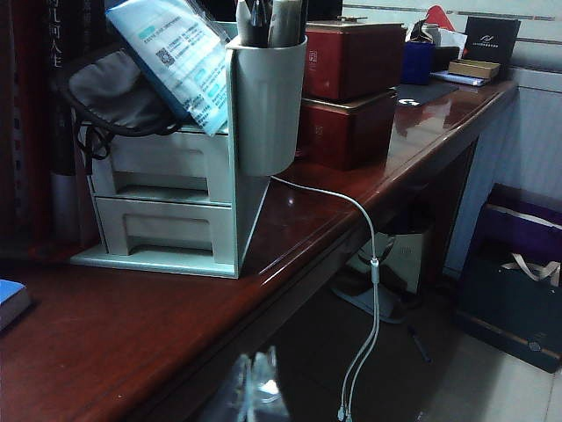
For the pen cup @ [268, 98] versus the book @ [10, 300] in the camera frame, the vertical direction is up.
With the camera unmoved, the horizontal direction the book @ [10, 300] must move in to be centred is right.
In this photo, the way the book @ [10, 300] must go, left or right, to reach the pen cup @ [268, 98] is right.
